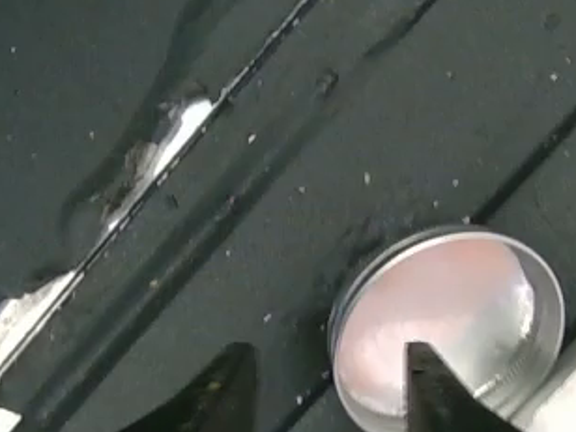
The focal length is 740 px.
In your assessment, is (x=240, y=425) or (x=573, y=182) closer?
(x=240, y=425)

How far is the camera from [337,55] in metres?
0.164

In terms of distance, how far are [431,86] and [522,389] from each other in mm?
72

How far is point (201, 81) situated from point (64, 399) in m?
0.083

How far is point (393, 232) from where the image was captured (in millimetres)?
166

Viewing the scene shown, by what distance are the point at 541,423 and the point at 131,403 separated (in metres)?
0.097

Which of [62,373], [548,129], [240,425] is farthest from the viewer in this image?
[62,373]

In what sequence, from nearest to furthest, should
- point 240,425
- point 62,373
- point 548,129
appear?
point 240,425 → point 548,129 → point 62,373

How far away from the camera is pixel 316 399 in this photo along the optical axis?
0.173 m

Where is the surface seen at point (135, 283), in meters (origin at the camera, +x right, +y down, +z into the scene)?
(-0.035, 0.016, 0.176)

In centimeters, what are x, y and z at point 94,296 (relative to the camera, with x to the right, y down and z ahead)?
(-4.5, 1.9, 17.7)

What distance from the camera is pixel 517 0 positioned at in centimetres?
15.7

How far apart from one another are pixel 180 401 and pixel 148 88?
83 millimetres

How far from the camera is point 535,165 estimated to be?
6.28 inches

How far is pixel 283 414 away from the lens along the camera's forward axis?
0.571 ft

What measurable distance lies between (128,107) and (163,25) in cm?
2.0

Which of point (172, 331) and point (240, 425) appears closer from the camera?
point (240, 425)

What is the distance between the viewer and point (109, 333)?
0.583ft

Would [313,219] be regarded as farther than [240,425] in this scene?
Yes

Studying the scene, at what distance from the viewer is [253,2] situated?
0.543ft

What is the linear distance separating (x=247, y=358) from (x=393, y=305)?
45 millimetres

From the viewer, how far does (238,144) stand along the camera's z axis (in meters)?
0.170

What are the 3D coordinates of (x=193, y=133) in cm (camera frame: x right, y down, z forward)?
(-2.1, -1.8, 17.0)
